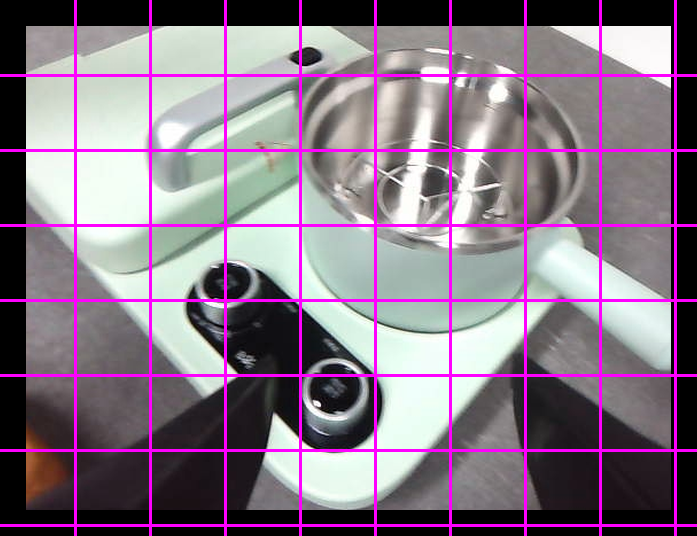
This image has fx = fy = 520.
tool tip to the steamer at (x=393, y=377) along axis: 13.6 centimeters.
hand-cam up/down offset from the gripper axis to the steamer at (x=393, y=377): Down: 9.7 centimeters.
